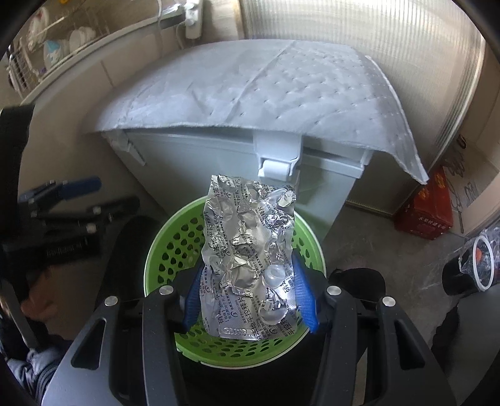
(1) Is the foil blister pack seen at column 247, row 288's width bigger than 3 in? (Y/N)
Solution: N
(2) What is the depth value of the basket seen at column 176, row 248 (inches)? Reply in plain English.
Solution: Approximately 12.7 in.
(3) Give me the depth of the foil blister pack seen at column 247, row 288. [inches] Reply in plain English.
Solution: Roughly 3.7 in.
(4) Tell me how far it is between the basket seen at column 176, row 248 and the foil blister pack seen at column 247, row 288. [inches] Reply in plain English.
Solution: Around 10.4 in.
